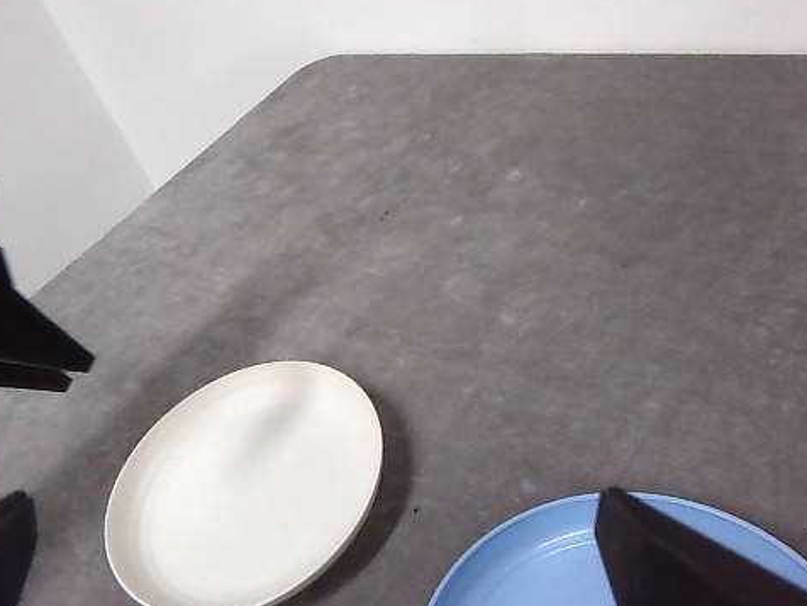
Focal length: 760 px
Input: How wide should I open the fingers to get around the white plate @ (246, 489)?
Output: 19.9 centimeters
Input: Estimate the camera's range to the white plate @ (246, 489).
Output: 52.7 centimeters
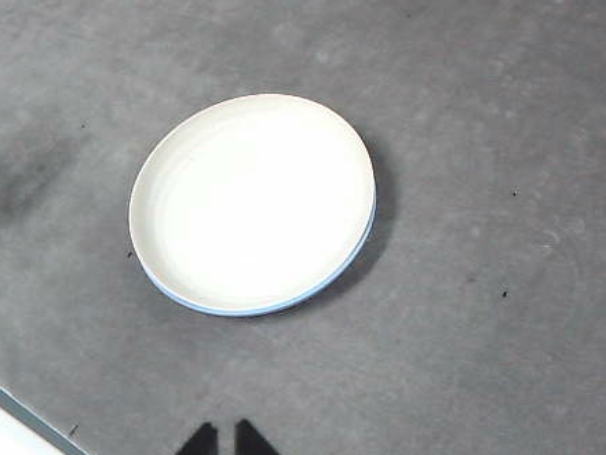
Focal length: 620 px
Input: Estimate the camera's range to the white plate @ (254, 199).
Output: 52.4 centimeters
